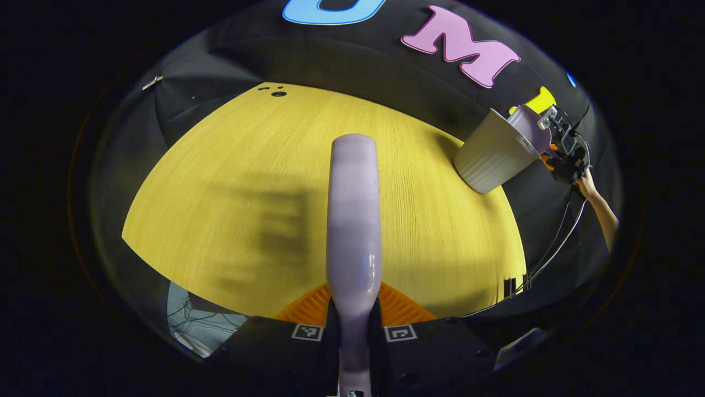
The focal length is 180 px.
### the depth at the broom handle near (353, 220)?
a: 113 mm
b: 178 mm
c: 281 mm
a

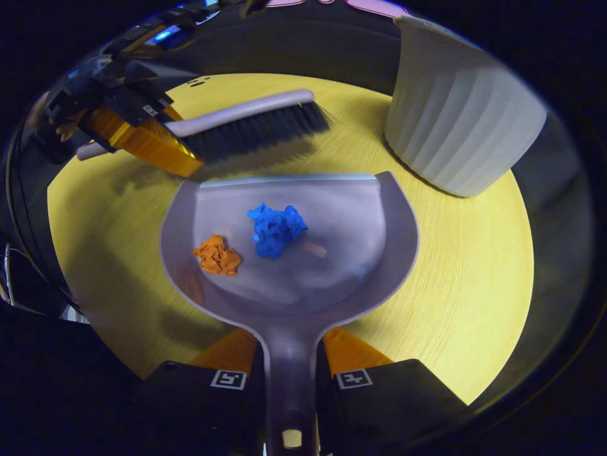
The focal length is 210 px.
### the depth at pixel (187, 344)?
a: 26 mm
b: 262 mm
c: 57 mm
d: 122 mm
d

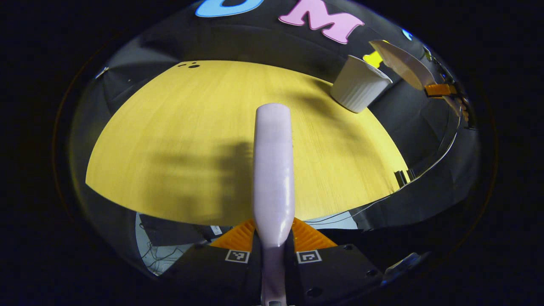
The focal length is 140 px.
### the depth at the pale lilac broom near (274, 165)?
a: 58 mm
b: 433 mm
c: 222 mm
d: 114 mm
d

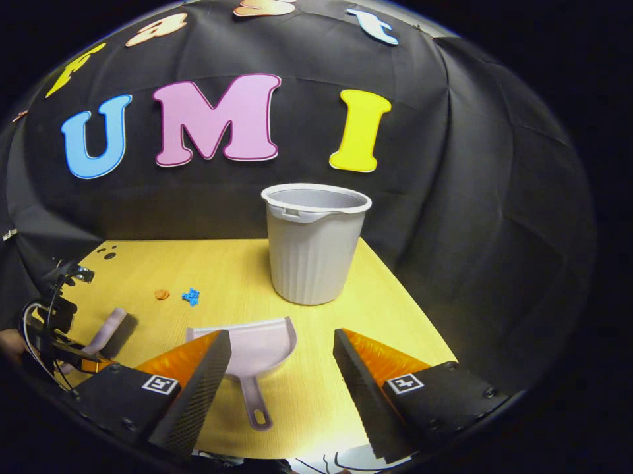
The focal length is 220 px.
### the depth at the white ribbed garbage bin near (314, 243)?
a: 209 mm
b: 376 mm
b

